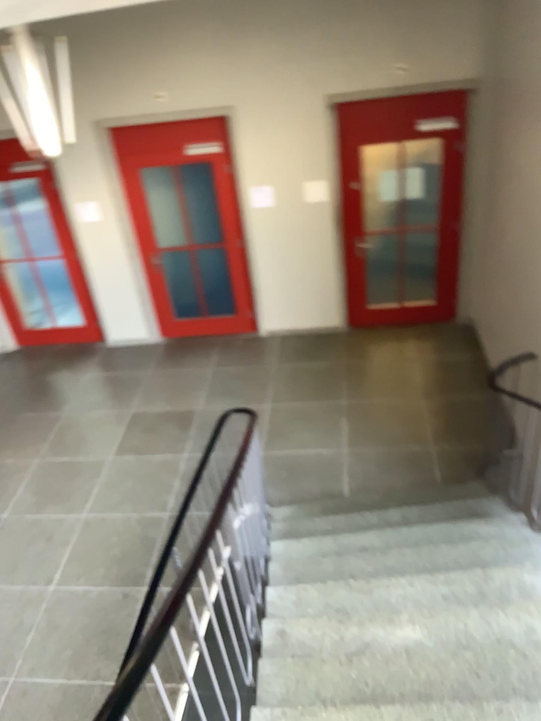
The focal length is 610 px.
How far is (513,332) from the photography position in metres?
4.82

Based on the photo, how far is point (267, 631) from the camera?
2789 millimetres

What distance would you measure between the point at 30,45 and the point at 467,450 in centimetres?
419

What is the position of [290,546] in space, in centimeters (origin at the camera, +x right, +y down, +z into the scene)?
(12, 116, 375)

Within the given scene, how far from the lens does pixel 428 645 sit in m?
2.60

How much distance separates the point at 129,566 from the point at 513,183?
4.13m

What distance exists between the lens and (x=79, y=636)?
396cm

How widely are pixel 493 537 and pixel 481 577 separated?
1.73 feet

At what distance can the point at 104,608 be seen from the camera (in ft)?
13.5

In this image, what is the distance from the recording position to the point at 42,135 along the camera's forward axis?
3.77 metres

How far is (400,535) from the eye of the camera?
12.5ft

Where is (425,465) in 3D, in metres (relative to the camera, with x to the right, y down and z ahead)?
(1.24, 0.86, 4.89)

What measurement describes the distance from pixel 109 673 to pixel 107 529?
120 centimetres

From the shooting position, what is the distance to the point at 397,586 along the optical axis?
315cm

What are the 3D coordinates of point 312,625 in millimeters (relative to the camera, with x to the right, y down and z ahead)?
(192, 1241, 2824)

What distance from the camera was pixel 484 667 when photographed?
7.98 ft
